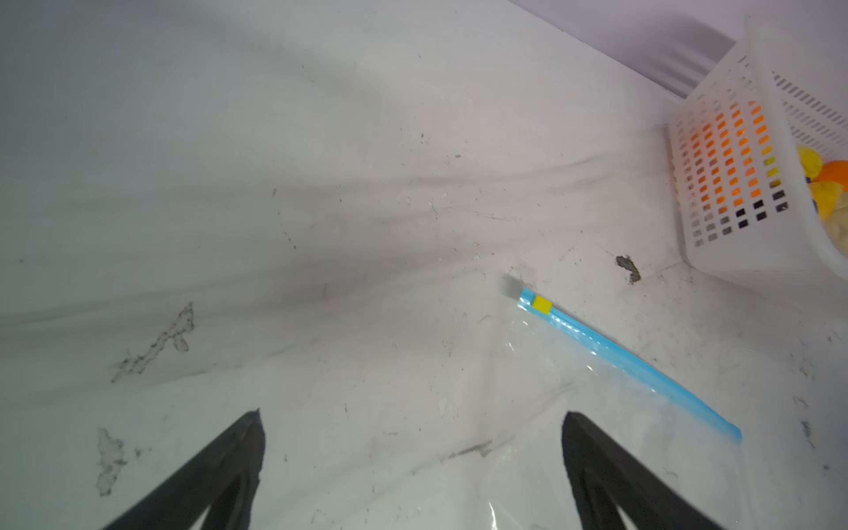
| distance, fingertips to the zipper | 24 centimeters |
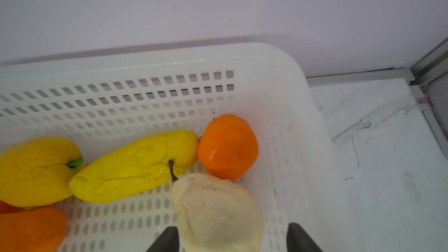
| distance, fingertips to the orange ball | 8 centimeters |
